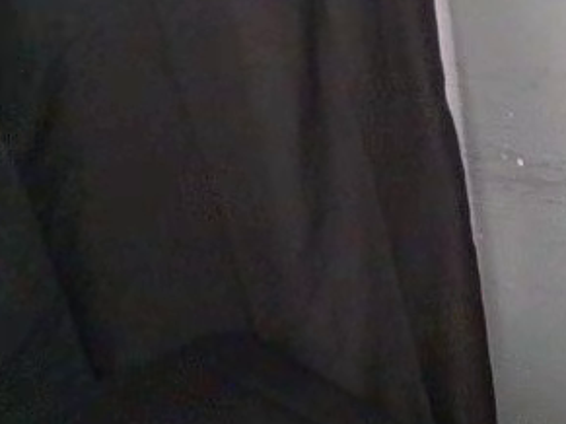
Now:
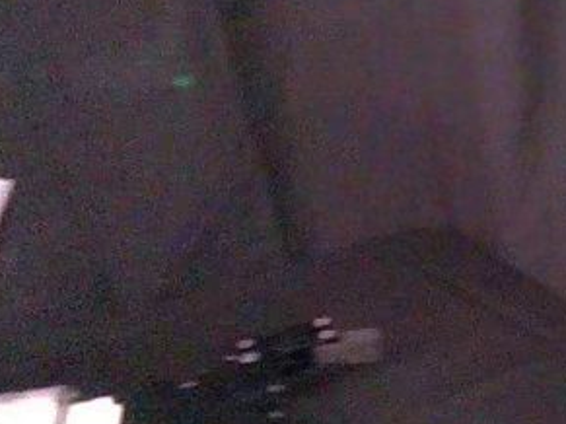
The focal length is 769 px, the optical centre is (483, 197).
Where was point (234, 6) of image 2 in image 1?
[30, 150]
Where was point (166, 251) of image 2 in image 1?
out of view
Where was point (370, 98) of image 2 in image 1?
[166, 222]
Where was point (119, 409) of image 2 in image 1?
out of view
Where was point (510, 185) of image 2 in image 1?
[300, 290]
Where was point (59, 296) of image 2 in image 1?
out of view
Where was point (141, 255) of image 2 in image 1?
out of view
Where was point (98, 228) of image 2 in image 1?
out of view
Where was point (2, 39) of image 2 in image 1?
out of view
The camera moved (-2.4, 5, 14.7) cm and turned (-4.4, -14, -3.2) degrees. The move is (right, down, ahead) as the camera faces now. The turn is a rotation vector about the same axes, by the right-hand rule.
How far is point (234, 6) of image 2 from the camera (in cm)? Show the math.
Same point in image 1: (30, 150)
Lens distortion: small
With the camera's turn undone = (30, 150) rotated by (4.4, 14, 3.2) degrees = (257, 80)
Parallax in y = 80 − 6 = 74 px
Pixels from centre = 80 − 197 = -117 px
Depth = (focal length × move down − pixels from centre × move ahead) ÷ parallax = (769 × 5 − (-117) × 14.7) ÷ 74 = (3845 − (-1719.9)) ÷ 74 = 5564.9 ÷ 74 = 75.2 cm
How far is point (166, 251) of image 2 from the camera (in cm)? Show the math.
Same point in image 1: out of view, so can't triangulate
Depth ≈ 78.1 cm
